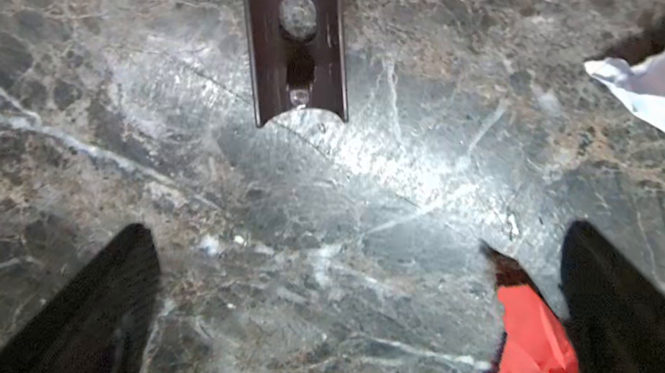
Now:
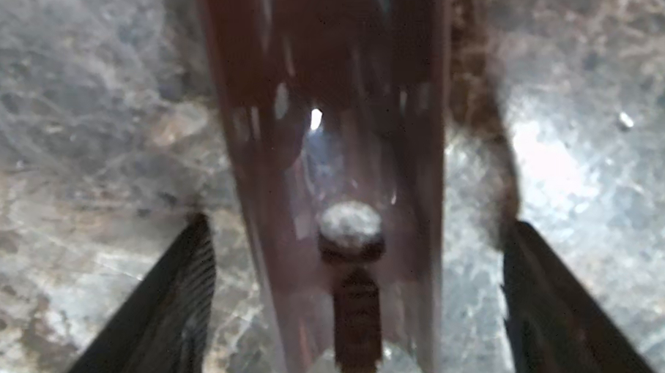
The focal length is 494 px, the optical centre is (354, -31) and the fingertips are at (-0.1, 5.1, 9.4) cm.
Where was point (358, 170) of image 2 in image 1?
out of view
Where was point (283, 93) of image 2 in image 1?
out of view
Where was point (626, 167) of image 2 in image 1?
out of view
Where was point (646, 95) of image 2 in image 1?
out of view
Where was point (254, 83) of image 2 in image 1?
out of view
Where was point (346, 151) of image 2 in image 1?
out of view
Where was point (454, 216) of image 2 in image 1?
[357, 15]
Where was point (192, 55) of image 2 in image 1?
out of view
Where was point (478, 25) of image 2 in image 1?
out of view
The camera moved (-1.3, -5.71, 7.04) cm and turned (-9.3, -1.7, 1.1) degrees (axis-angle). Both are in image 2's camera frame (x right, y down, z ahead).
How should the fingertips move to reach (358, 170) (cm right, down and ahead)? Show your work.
Same point in image 1: out of view, so can't triangulate
Depth ~ 8.9 cm
Right of the camera ~ 0.1 cm
Down from the camera ~ 3.4 cm
Offset = (right, down, depth) - fingertips = (0.1, 3.4, 8.9) - (-0.1, 5.1, 9.4) = (0.2, -1.7, -0.5) cm
Between the fingers? maybe
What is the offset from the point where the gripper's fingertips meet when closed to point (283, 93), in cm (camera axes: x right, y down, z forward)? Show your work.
Same point in image 1: out of view, so can't triangulate
Depth ~ 8.2 cm
Right of the camera ~ -1.2 cm
Down from the camera ~ 1.9 cm
Offset = (right, down, depth) - fingertips = (-1.2, 1.9, 8.2) - (-0.1, 5.1, 9.4) = (-1.1, -3.2, -1.2) cm
Between the fingers? no
